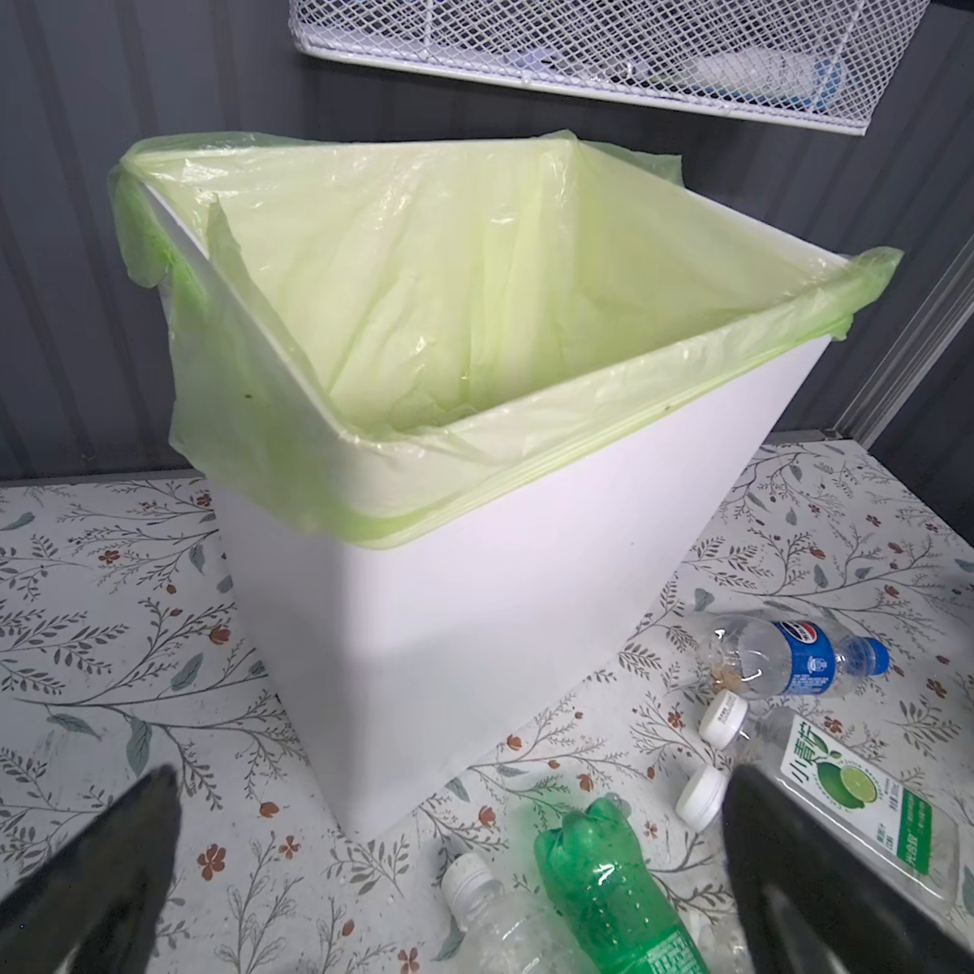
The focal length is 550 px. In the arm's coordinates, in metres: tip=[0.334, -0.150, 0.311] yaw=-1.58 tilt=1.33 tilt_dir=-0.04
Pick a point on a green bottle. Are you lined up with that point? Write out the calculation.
Green bottle: pixel (601, 887)
Going straight down, the gripper lands: below the image
Error right in the image ~ 0.119 m
Error up in the image ~ 0.056 m
Image right, in the arm's axes = (cos(yaw), sin(yaw)) = (cos(-1.58), sin(-1.58)) = (-0.009, -1.000)
Image up, in the arm's axes = (-sin(yaw), cos(yaw)) = (1.000, -0.009)
Move = error right * image right + error up * image up = 0.119 * (-0.009, -1.000) + 0.056 * (1.000, -0.009) = (0.055, -0.120) m
New position = tip + move = (0.334, -0.150) + (0.055, -0.120) = (0.389, -0.270) m
Distance to move = sqrt(0.055**2 + (-0.120)**2) = 0.132 m
Lined up (within 0.02 m)? 0.132 >= 0.02, so no
